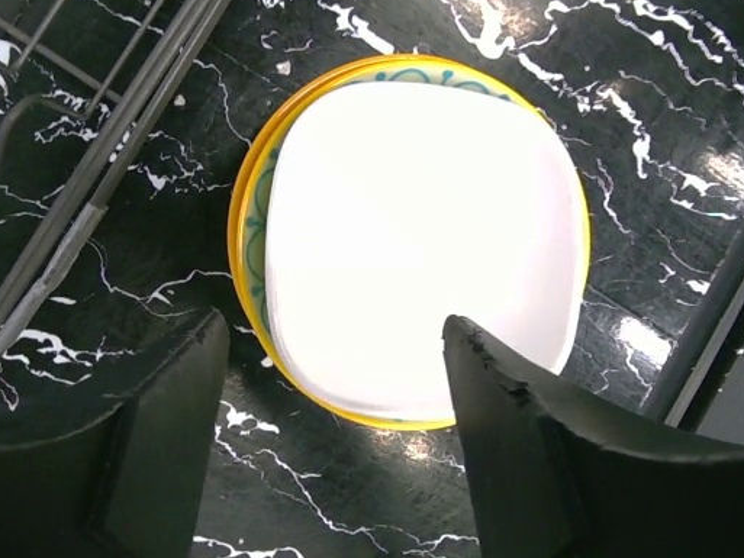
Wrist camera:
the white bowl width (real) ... 10 cm
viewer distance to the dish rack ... 25 cm
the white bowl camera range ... 17 cm
